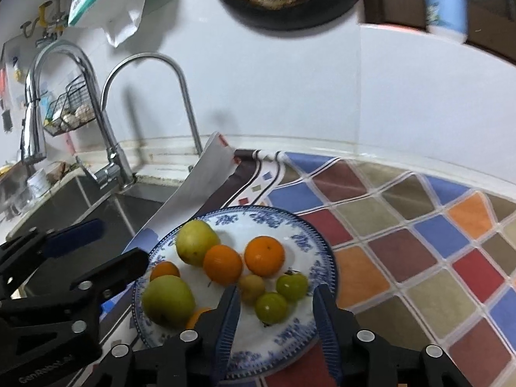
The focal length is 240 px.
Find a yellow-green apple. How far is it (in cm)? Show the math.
Position in the image: (195, 241)
Edge pixels: (181, 260), (209, 224)
Span in the image = sqrt((209 - 181)^2 + (260 - 224)^2) = 46 px
Physical span: about 4.7 cm
Depth = focal length * physical span / span in the image = 240 * 4.7 / 46 = 24.5 cm
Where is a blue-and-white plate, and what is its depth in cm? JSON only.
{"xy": [311, 239], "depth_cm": 26.0}
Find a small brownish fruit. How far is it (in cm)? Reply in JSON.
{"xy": [252, 288], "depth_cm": 20.8}
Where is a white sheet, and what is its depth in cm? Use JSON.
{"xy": [195, 188], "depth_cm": 33.5}
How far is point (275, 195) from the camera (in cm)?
35.0
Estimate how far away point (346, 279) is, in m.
0.229
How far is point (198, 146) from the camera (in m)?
0.333
